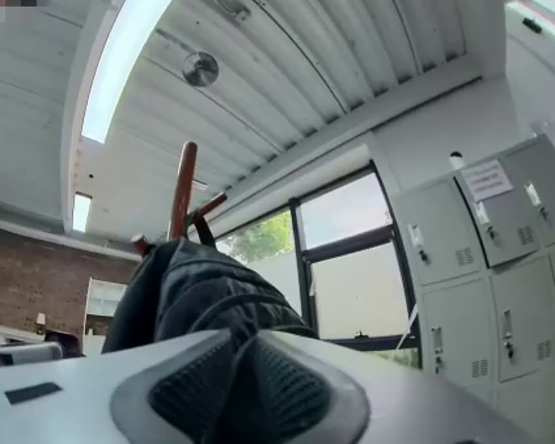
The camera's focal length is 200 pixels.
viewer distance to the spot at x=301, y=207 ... 89.0 inches.
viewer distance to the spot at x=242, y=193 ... 91.4 inches.
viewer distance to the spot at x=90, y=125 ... 37.4 inches.
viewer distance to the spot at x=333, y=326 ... 63.5 inches.
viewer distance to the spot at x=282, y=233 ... 91.8 inches.
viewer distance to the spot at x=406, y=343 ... 47.7 inches.
